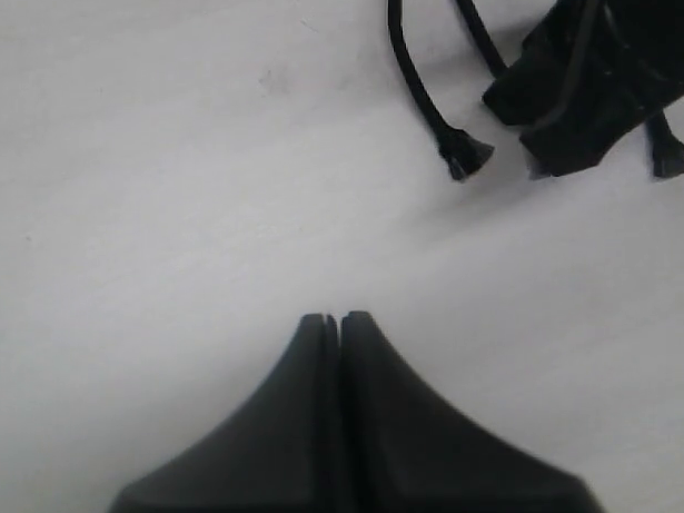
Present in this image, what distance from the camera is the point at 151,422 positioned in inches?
9.85

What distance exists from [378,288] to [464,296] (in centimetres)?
4.3

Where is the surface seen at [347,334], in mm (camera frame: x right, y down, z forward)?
(1, 15, 105)

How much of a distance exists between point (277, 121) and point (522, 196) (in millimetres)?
129

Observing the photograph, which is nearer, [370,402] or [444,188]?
[370,402]

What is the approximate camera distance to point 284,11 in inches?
10.81

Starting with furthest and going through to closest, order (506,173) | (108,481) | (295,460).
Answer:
(506,173) > (108,481) > (295,460)

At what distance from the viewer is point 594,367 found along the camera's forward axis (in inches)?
10.85

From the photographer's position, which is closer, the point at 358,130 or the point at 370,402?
the point at 370,402

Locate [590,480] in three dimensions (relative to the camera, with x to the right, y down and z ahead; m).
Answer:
(0.118, 0.106, 0.270)

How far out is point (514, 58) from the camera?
0.937 feet

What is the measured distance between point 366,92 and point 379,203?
5.7cm

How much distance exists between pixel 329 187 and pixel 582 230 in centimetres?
13.0

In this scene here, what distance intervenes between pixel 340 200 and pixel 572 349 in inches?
5.33

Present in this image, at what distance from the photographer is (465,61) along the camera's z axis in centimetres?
28.3

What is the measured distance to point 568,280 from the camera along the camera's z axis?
0.913 ft

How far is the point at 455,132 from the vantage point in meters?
0.28

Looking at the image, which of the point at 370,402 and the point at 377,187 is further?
the point at 377,187

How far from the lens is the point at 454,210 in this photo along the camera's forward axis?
0.903ft

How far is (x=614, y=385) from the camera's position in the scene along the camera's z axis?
276 mm

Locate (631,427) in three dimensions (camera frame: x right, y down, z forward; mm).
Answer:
(140, 83, 275)

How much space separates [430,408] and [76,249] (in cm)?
22.3

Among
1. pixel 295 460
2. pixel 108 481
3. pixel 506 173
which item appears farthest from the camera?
pixel 506 173
